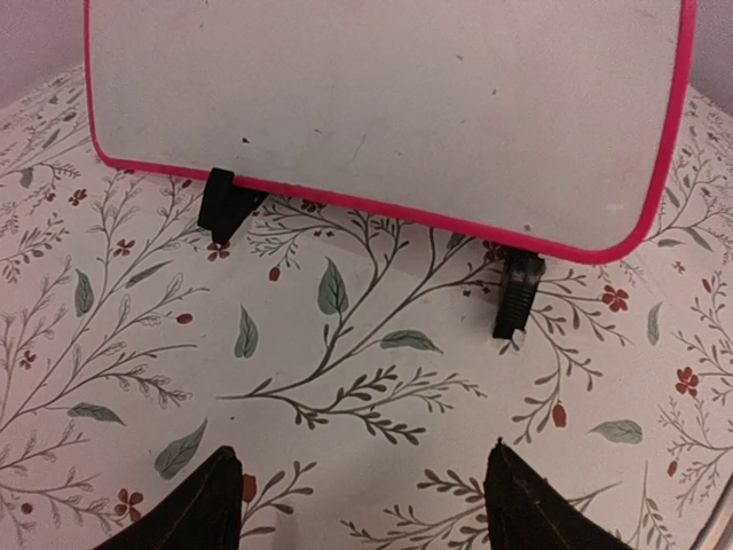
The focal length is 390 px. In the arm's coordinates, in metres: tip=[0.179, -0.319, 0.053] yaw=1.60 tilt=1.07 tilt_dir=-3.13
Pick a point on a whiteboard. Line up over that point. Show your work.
Whiteboard: pixel (507, 120)
Where the gripper would land: (360, 481)
Error right in the image ≈ 0.053 m
Error up in the image ≈ 0.109 m
Image right, in the arm's axes = (cos(yaw), sin(yaw)) = (cos(1.60), sin(1.60)) = (-0.029, 1.000)
Image up, in the arm's axes = (-sin(yaw), cos(yaw)) = (-1.000, -0.029)
Move = error right × image right + error up × image up = 0.053 × (-0.029, 1.000) + 0.109 × (-1.000, -0.029) = (-0.111, 0.050) m
Goal = tip + move = (0.179, -0.319) + (-0.111, 0.050) = (0.068, -0.269) m
Length of the move = √((-0.111)² + 0.050²) = 0.122 m
Lined up to begin with (within 0.02 m)? 0.122 ≥ 0.02, so no
